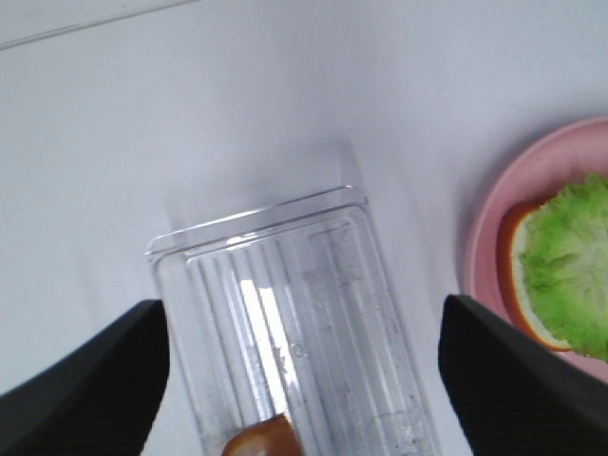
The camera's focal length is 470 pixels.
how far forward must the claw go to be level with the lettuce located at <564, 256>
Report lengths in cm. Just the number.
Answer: 15.9
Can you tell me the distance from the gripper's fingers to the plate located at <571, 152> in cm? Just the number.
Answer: 26.8
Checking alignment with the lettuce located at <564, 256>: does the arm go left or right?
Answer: right
